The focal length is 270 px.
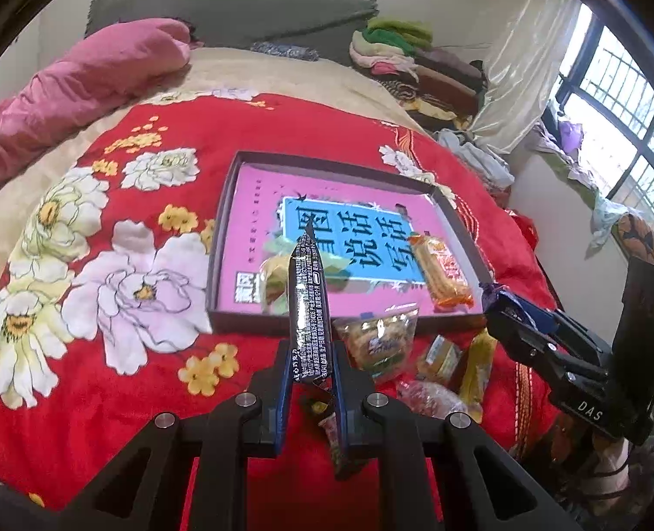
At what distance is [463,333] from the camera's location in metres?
0.26

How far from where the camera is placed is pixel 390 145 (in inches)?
20.93

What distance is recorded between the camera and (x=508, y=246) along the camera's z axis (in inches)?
15.51

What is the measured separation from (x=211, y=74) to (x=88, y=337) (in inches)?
36.34

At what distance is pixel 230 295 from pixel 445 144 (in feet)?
5.26

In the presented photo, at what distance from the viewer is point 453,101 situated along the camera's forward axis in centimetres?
143.6

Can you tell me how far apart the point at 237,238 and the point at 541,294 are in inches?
19.63

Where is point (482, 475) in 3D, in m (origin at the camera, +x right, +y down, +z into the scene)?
(0.043, 0.055, 0.045)

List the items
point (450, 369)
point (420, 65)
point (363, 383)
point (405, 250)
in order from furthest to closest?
point (420, 65), point (405, 250), point (450, 369), point (363, 383)

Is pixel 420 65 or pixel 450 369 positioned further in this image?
pixel 420 65

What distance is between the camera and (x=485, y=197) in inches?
19.61

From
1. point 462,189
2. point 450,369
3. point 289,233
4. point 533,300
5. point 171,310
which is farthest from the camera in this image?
point 462,189

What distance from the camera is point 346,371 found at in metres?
0.09

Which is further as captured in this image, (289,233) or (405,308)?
(289,233)

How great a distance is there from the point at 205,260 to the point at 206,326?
0.223 feet

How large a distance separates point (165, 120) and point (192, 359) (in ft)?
1.41

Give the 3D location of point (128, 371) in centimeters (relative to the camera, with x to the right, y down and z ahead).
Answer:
(-13.9, 7.3, 13.9)

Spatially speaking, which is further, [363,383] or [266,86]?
[266,86]

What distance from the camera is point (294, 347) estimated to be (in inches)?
4.02

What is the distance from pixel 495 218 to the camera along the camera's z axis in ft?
1.45

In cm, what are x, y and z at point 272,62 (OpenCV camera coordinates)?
(-24.6, -97.6, 99.0)

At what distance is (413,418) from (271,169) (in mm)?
327

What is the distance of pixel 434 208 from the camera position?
14.99 inches
